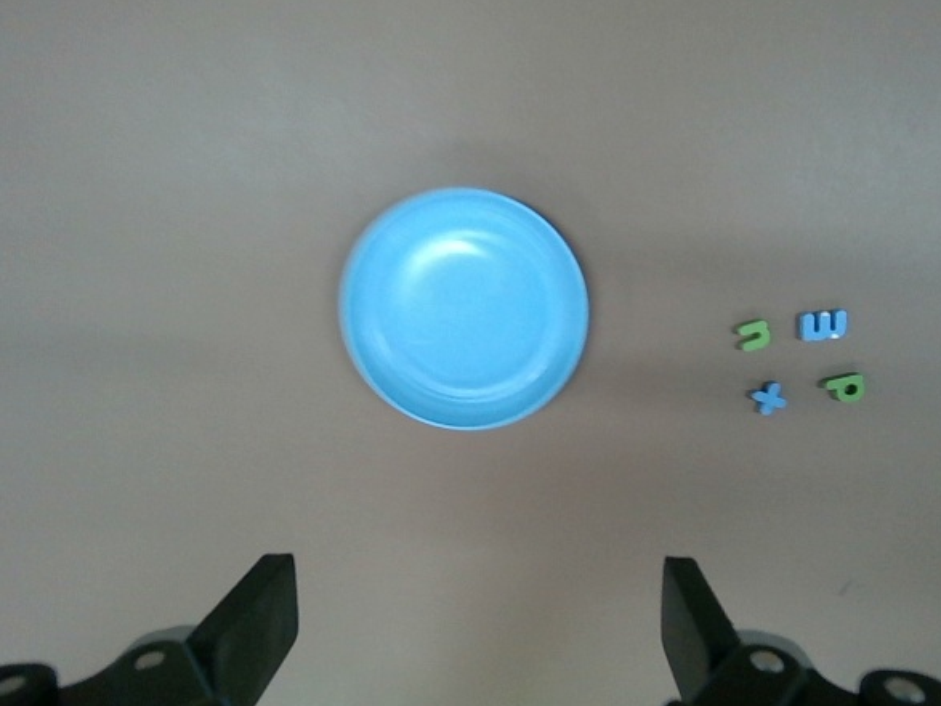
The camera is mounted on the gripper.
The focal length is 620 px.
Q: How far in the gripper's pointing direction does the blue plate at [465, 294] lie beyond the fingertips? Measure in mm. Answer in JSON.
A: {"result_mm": 368}
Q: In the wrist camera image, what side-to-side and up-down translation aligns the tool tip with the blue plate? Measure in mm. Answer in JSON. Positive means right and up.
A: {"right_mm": -34, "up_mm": 83}
